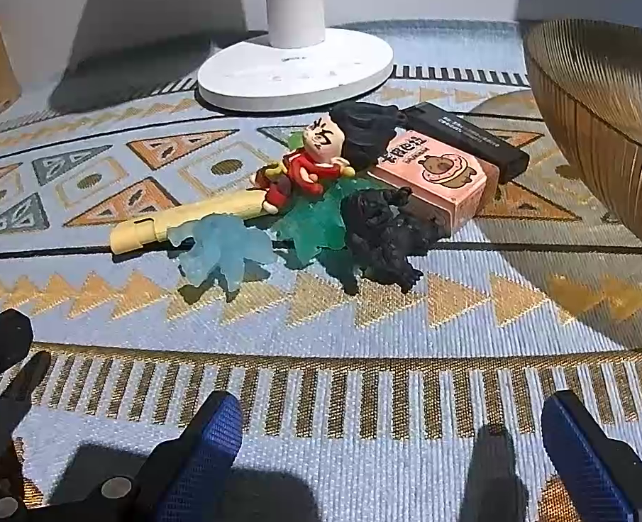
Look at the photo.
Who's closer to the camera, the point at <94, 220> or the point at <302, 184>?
The point at <302, 184>
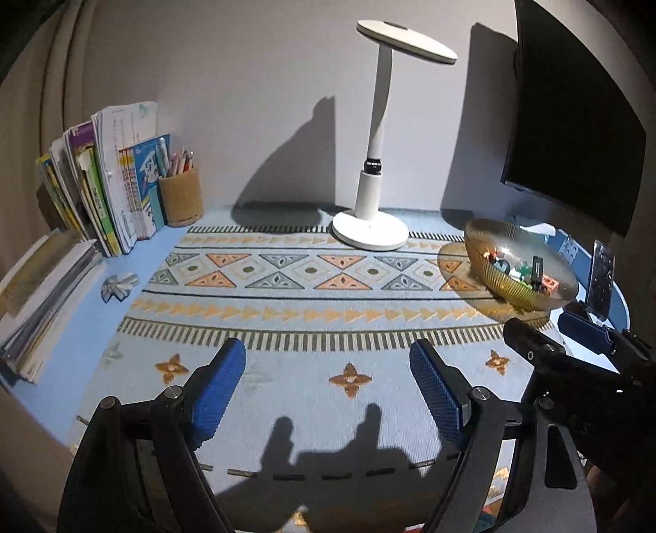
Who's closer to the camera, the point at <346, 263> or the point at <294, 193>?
The point at <346, 263>
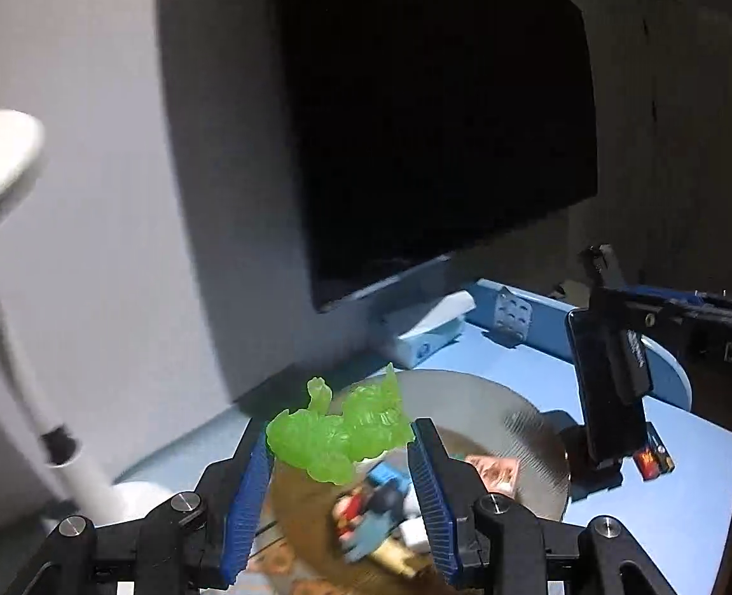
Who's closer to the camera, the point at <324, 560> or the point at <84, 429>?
The point at <324, 560>
